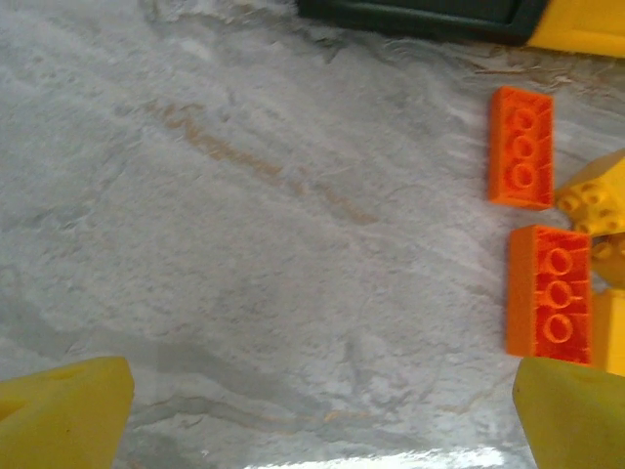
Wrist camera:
For the red-orange lego located at column 521, row 114, the width is 3 centimetres.
The range from the camera to the red-orange lego located at column 521, row 114 is 21 centimetres.
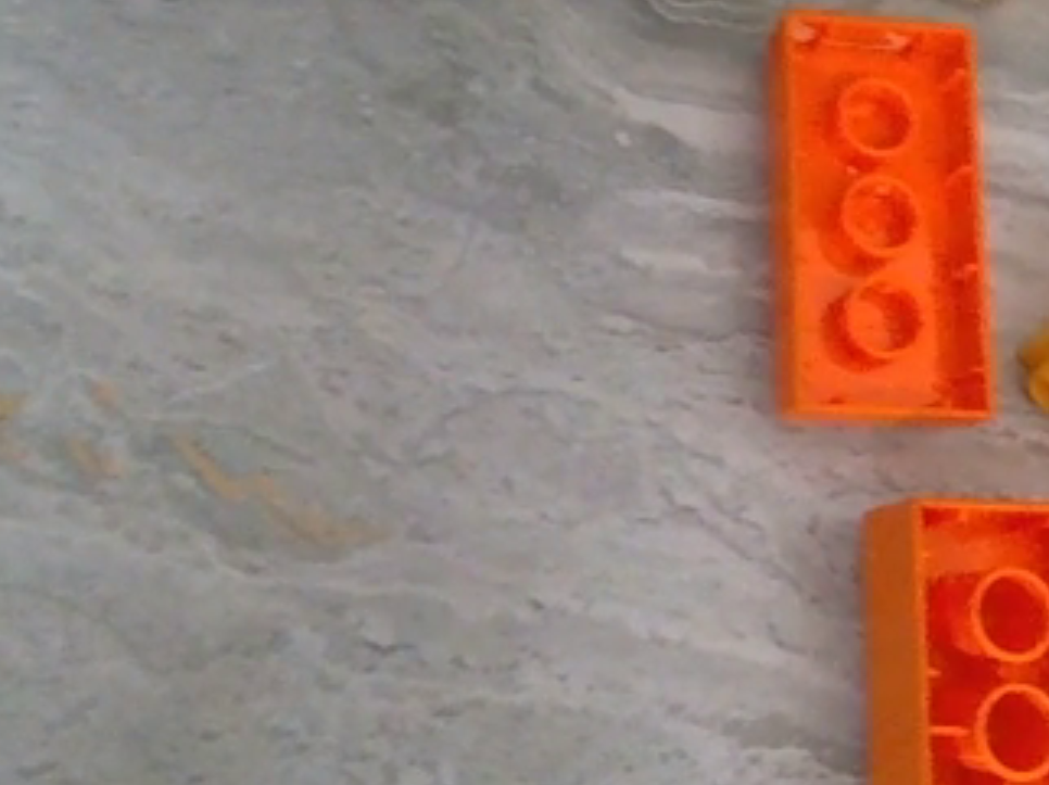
The range from the camera to the red-orange lego located at column 881, row 239 is 20 centimetres.
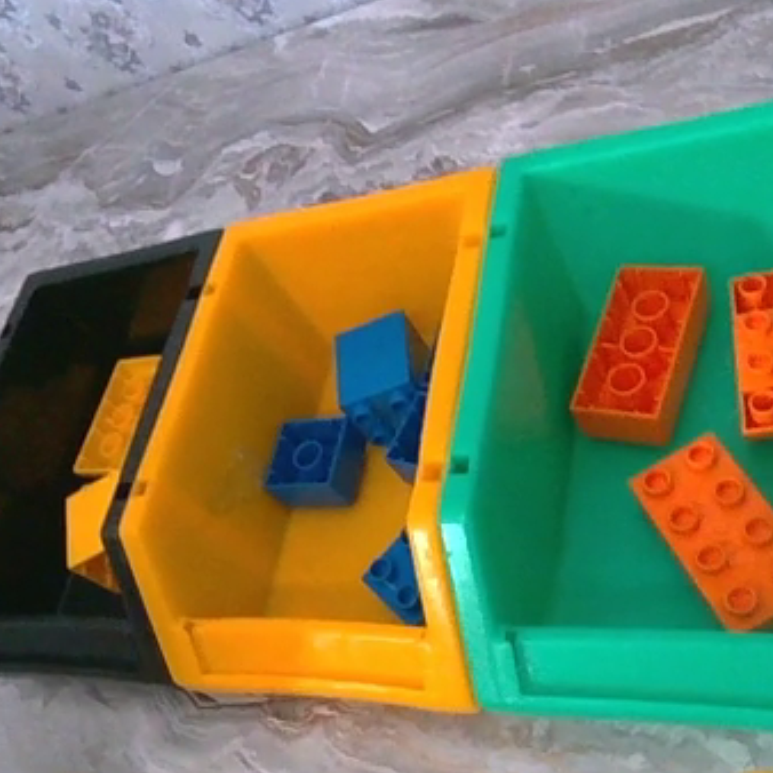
The range from the camera to the yellow-orange lego located at column 753, row 572 is 26 centimetres.
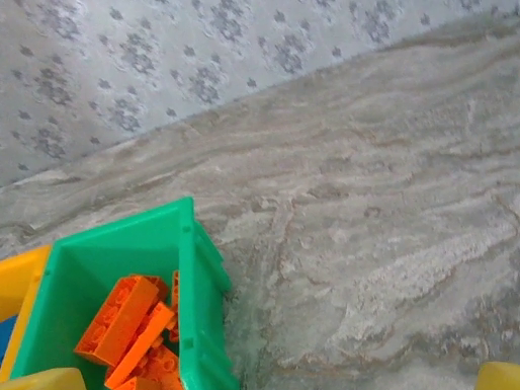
The range from the camera to the green bin is 31 centimetres.
